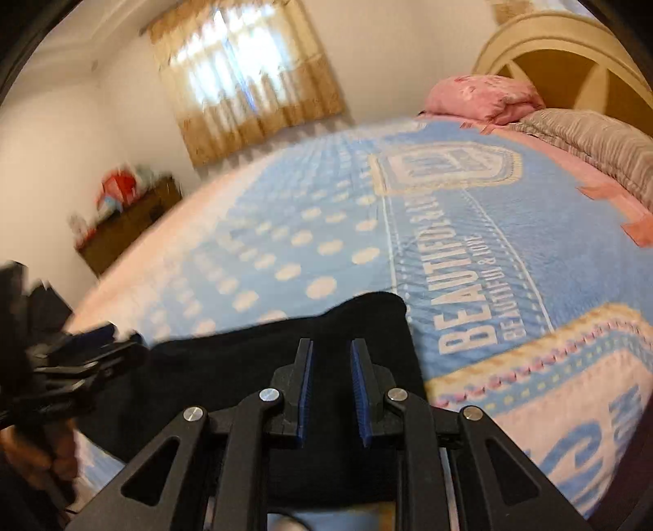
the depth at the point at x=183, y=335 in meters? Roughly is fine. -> 0.27
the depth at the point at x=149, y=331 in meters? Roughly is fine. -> 0.30
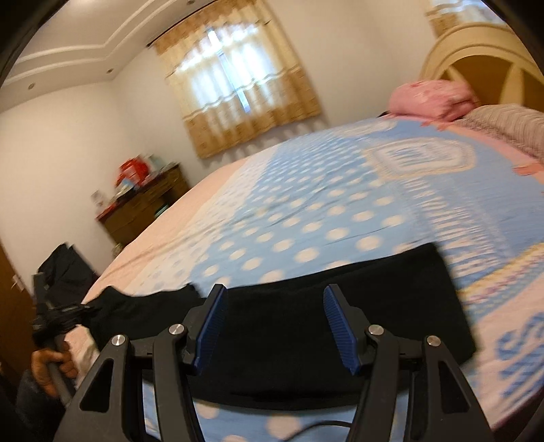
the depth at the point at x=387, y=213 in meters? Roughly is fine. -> 0.31
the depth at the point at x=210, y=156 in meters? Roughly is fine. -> 2.46
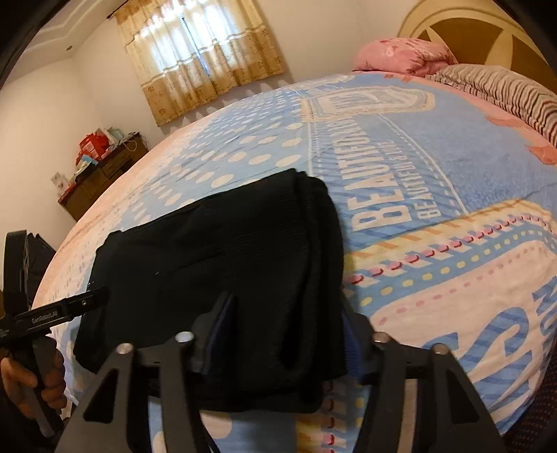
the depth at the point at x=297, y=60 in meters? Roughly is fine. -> 1.60
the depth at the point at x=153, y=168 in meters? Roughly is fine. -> 0.57
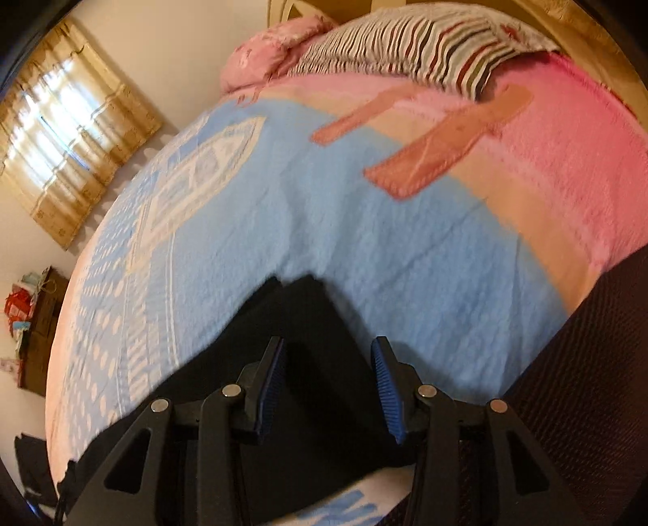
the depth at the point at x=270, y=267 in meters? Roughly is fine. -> 0.18
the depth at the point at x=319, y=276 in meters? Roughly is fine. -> 0.16
